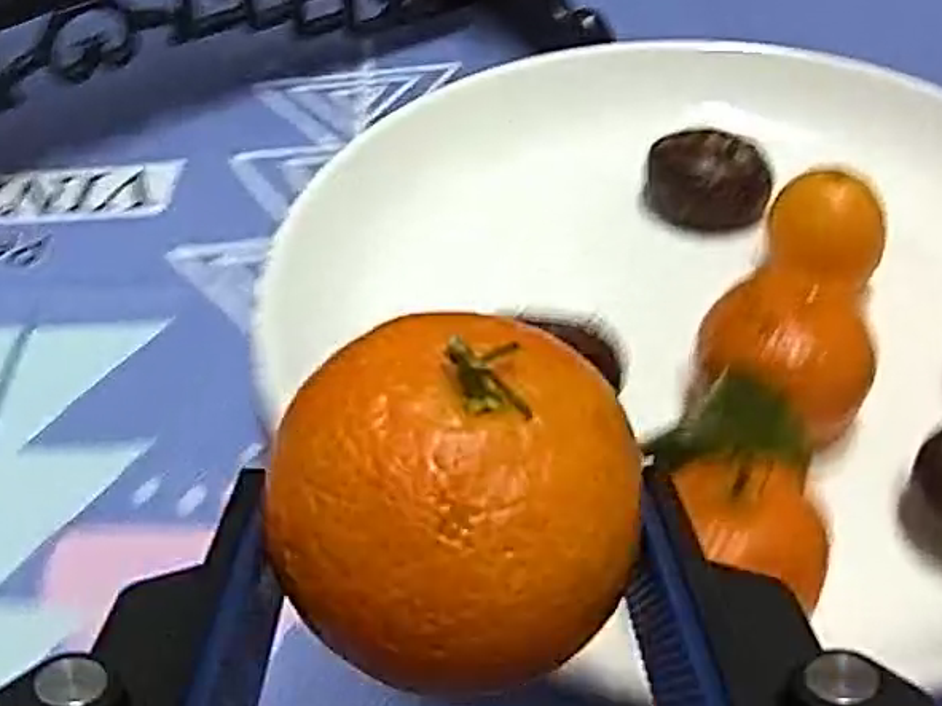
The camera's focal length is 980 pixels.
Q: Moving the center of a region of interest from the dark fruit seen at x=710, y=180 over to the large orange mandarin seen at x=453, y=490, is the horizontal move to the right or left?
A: Left
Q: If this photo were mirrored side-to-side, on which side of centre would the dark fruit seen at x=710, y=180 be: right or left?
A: Left
